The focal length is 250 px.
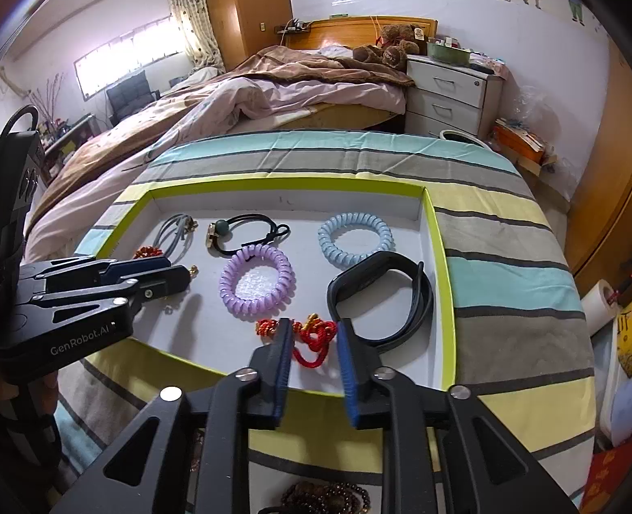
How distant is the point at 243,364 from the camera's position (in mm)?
134

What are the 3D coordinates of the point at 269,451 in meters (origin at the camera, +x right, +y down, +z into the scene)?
(-0.024, 0.103, 0.102)

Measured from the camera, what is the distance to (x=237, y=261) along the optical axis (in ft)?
0.57

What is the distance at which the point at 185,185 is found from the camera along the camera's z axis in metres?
0.22

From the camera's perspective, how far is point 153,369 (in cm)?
13.3

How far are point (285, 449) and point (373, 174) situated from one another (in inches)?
9.71

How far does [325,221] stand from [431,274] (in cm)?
9.5

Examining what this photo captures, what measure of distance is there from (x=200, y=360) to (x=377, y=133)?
1.087ft

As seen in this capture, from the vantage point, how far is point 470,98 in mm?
755

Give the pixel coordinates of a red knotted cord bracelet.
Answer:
(315,341)

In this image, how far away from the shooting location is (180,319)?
0.511ft

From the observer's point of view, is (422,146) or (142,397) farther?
(422,146)

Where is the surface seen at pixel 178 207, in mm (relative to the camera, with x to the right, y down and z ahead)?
(-147, -54, 237)

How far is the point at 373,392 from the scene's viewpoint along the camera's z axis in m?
0.07

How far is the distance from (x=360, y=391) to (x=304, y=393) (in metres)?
0.04

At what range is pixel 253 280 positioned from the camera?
17.2 cm

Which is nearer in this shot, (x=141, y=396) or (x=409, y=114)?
(x=141, y=396)

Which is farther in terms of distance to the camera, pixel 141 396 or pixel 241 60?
pixel 241 60
